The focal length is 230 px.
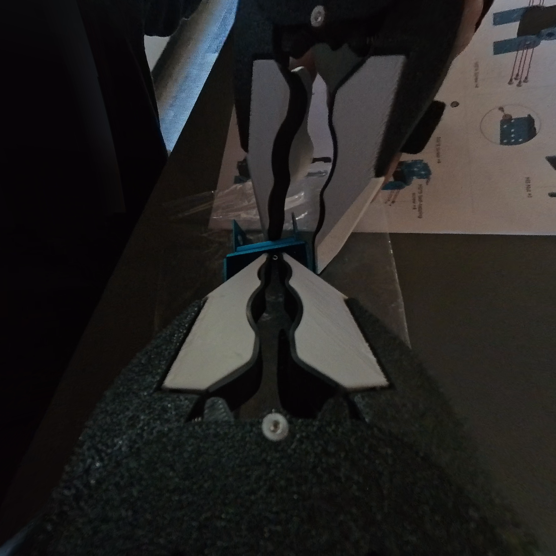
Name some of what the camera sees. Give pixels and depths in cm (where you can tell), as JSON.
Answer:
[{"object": "white instruction sheet", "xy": [451, 180], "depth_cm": 15.8}, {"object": "small round fastener", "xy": [274, 256]}]

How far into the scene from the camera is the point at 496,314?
132mm

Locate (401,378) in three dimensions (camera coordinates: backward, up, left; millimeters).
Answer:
(-66, -28, -35)

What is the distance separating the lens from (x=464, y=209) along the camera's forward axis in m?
0.151

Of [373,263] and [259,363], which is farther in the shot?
[373,263]

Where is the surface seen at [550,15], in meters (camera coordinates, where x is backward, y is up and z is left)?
(-0.168, 0.190, -0.197)

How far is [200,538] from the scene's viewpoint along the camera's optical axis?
38 mm

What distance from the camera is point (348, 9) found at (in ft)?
0.276

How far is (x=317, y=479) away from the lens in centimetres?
4.4

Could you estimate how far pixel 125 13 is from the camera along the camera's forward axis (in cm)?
20.9

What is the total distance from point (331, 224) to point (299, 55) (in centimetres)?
7.8

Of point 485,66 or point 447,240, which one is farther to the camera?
point 485,66

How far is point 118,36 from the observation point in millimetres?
200

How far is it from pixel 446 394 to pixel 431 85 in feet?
0.475

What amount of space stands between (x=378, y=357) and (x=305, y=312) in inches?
1.14

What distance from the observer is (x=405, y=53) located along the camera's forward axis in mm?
83

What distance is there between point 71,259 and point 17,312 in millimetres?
46

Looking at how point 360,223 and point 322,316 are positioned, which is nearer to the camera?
point 322,316
